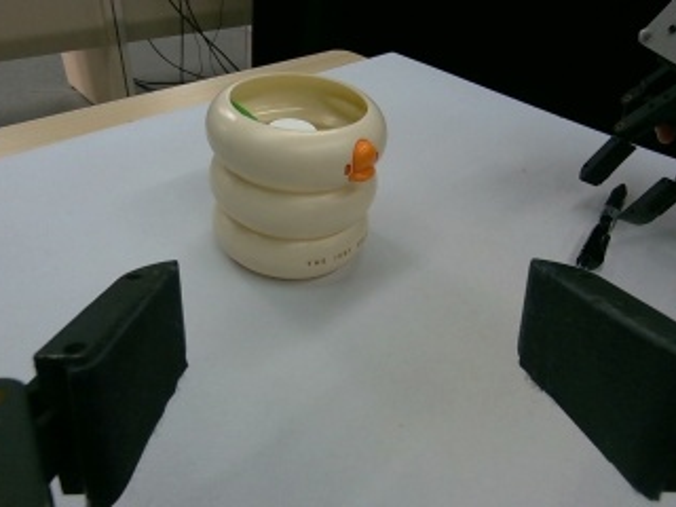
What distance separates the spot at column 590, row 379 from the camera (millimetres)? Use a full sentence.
Seen from the camera, the spot at column 590, row 379 lies at a depth of 82 mm.
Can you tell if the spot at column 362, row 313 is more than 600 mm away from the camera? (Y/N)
N
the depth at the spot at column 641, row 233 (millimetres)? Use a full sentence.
From the viewpoint of this photo, the spot at column 641, row 233 is 377 mm away.
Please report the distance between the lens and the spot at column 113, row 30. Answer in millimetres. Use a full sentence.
Relative to the camera, the spot at column 113, row 30 sits at a depth of 1437 mm.
